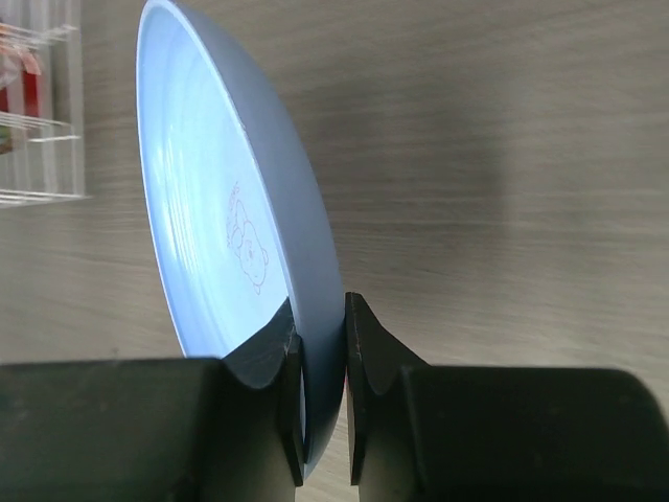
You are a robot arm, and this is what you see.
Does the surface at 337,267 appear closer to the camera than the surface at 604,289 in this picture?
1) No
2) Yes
2) Yes

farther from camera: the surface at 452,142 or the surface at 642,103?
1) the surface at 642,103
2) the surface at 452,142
2) the surface at 452,142

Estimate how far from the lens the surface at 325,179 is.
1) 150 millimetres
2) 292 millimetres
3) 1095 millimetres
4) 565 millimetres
2) 292 millimetres

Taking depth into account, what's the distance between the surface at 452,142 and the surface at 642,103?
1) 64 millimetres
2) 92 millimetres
2) 92 millimetres

